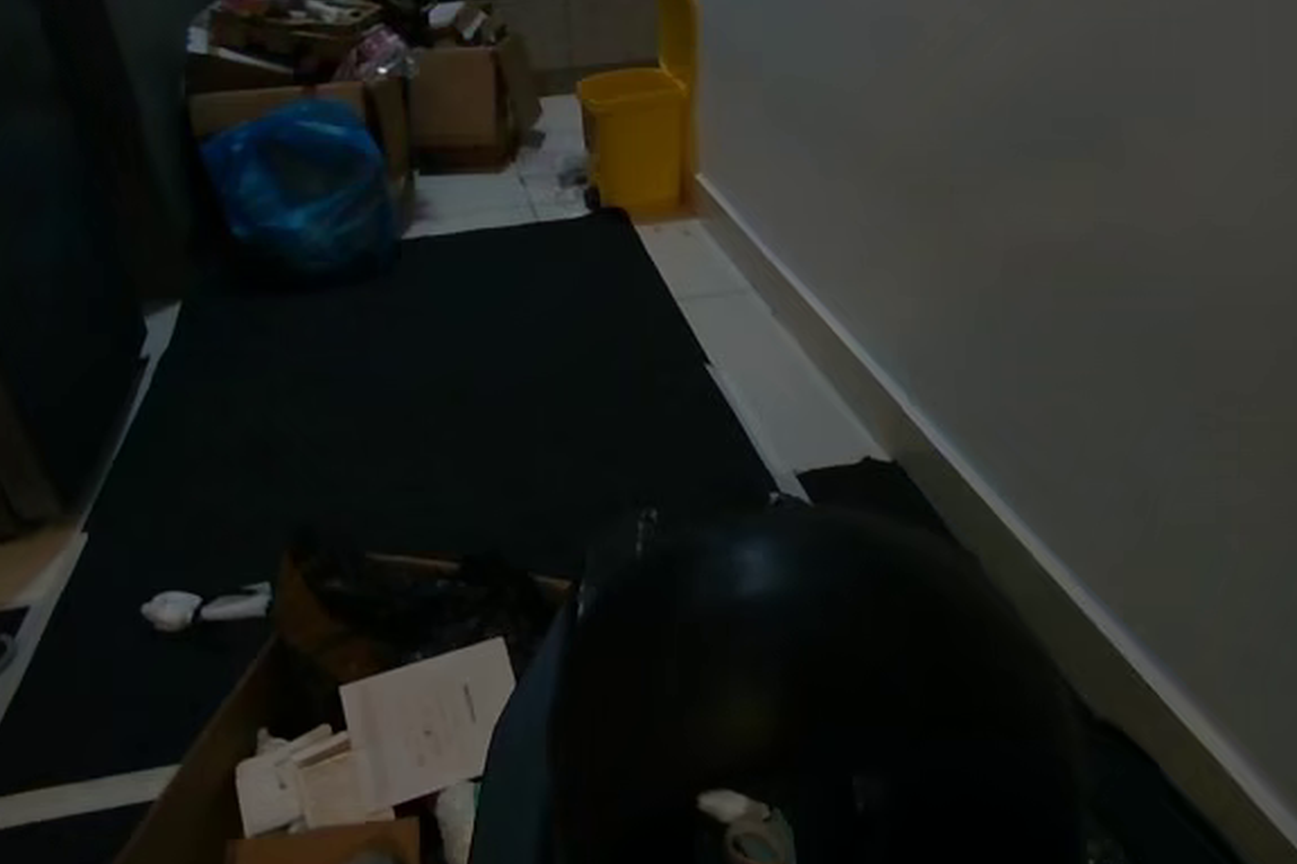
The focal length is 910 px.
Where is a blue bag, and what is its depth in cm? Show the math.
Pixel: (330, 201)
Opposite edges: (229, 223), (384, 166)
Span in pixels = sqrt((384 - 229)^2 + (223 - 166)^2) = 165 px
Real span: about 28.8 cm
Distance = focal length * real span / span in pixels = 910 * 28.8 / 165 = 158.8 cm
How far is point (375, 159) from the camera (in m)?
1.619
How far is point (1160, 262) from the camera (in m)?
0.692
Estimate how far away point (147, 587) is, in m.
1.017
